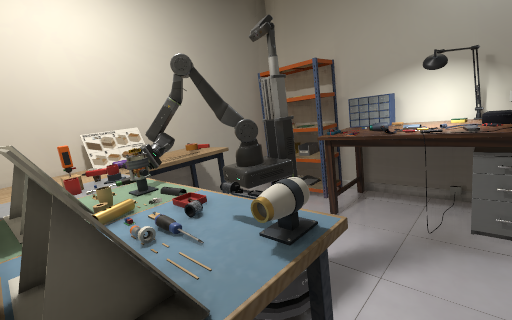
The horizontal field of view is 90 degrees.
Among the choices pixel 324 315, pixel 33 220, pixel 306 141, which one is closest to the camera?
pixel 33 220

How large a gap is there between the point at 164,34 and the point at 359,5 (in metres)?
1.939

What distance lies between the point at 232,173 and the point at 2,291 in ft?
3.013

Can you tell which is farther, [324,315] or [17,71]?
[17,71]

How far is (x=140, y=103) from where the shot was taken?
2233mm

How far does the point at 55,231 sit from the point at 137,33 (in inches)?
92.87

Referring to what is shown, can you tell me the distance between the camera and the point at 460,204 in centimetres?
230.1

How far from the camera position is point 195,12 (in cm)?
259.4

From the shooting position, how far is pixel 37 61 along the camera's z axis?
5.682 ft

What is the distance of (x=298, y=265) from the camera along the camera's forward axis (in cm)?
46.1

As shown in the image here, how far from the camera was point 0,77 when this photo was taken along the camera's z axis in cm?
160.8

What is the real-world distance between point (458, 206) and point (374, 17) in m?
1.930

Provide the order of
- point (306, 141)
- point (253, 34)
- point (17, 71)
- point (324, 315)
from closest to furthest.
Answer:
point (324, 315) < point (253, 34) < point (17, 71) < point (306, 141)

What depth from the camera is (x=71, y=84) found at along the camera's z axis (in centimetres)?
187.3

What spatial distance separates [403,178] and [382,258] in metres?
1.284

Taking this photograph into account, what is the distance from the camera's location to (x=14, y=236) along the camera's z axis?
2.497ft

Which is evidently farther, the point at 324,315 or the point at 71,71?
the point at 71,71

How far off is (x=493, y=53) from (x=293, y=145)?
6.301 feet

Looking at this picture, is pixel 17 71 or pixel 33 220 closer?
pixel 33 220

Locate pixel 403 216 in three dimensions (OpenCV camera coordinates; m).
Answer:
(1.276, 0.489, 2.220)

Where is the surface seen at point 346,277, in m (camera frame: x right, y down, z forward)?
(0.548, 0.711, 1.553)

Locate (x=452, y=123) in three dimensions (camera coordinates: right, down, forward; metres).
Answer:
(1.585, -0.294, 2.070)

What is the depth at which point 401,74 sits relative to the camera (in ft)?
8.099
